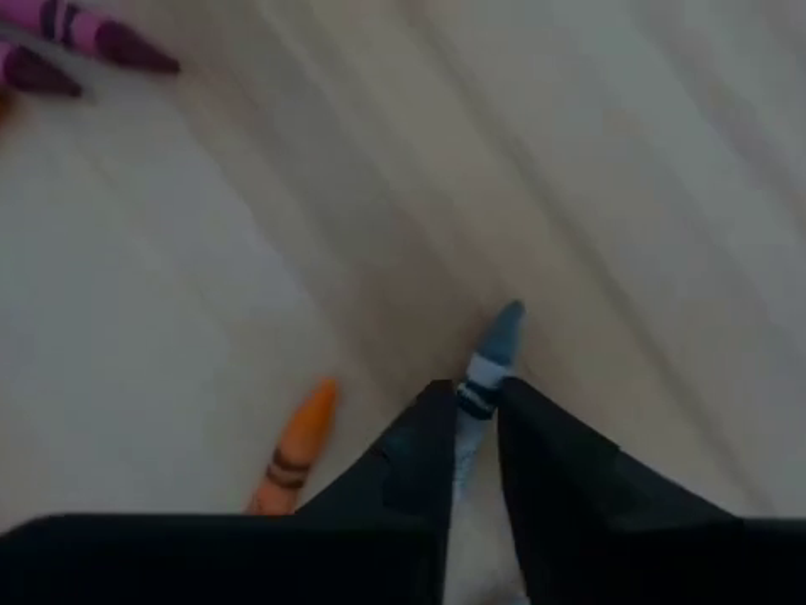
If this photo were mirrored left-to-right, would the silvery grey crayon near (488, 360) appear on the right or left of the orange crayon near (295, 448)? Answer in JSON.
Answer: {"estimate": "left"}
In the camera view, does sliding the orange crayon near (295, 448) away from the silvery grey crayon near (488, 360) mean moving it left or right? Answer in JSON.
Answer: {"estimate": "left"}
